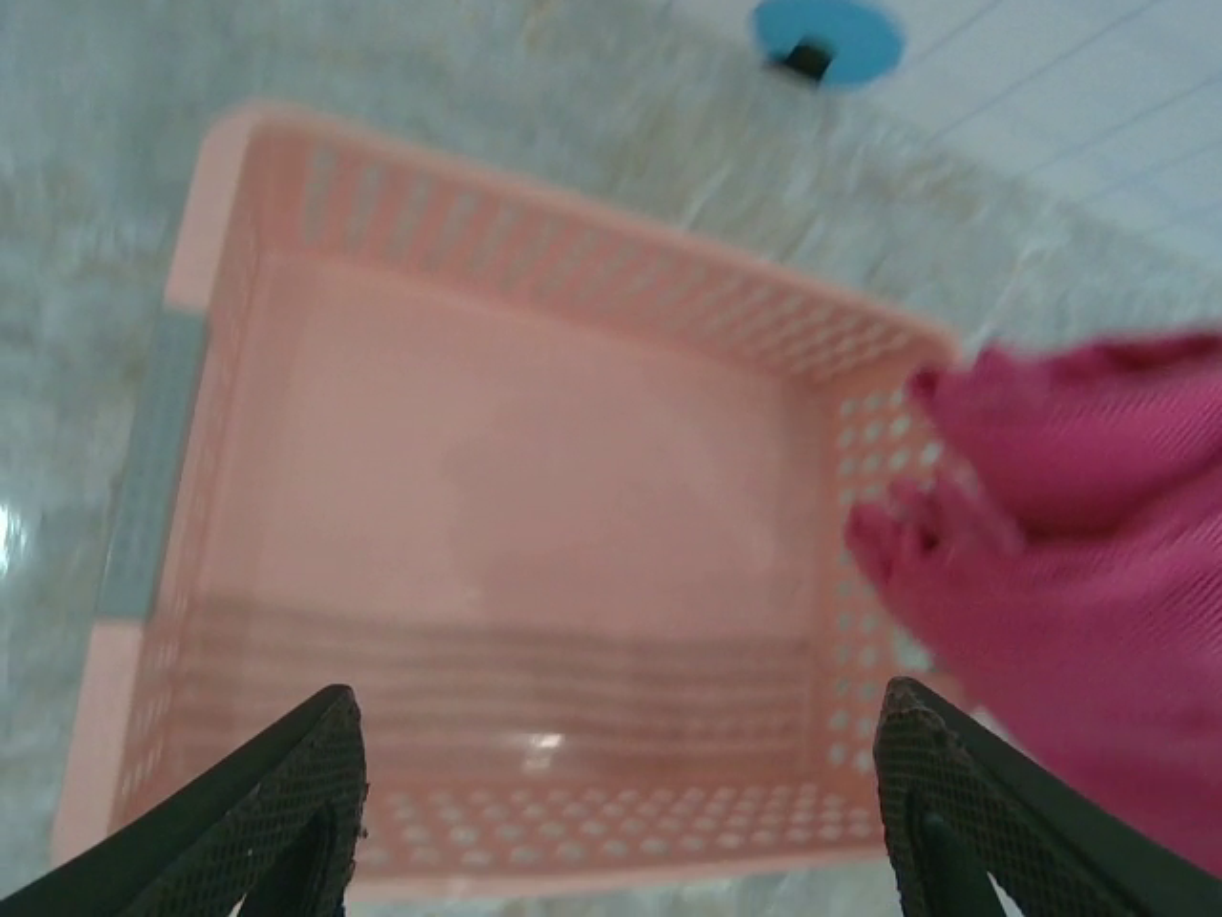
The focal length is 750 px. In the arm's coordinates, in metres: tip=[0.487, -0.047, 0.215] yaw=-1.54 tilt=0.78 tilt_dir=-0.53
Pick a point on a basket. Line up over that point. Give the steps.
Basket: pixel (212, 344)
Where the gripper would land: (367, 640)
Error right in the image ≈ -0.056 m
Error up in the image ≈ 0.087 m
Image right, in the arm's axes = (cos(yaw), sin(yaw)) = (cos(-1.54), sin(-1.54)) = (0.031, -1.000)
Image up, in the arm's axes = (-sin(yaw), cos(yaw)) = (1.000, 0.031)
Move = error right * image right + error up * image up = -0.056 * (0.031, -1.000) + 0.087 * (1.000, 0.031) = (0.085, 0.059) m
Goal = tip + move = (0.487, -0.047) + (0.085, 0.059) = (0.572, 0.012) m
Length of the move = sqrt(0.085^2 + 0.059^2) = 0.103 m
Lined up to begin with (within 0.02 m)? 0.103 >= 0.02, so no
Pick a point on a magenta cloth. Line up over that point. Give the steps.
Magenta cloth: pixel (1079, 554)
Where the gripper would land: (367, 640)
Error right in the image ≈ 0.108 m
Error up in the image ≈ 0.024 m
Image right, in the arm's axes = (cos(yaw), sin(yaw)) = (cos(-1.54), sin(-1.54)) = (0.031, -1.000)
Image up, in the arm's axes = (-sin(yaw), cos(yaw)) = (1.000, 0.031)
Move = error right * image right + error up * image up = 0.108 * (0.031, -1.000) + 0.024 * (1.000, 0.031) = (0.027, -0.107) m
Goal = tip + move = (0.487, -0.047) + (0.027, -0.107) = (0.514, -0.154) m
Length of the move = sqrt(0.027^2 + (-0.107)^2) = 0.110 m
Lined up to begin with (within 0.02 m)? 0.110 >= 0.02, so no
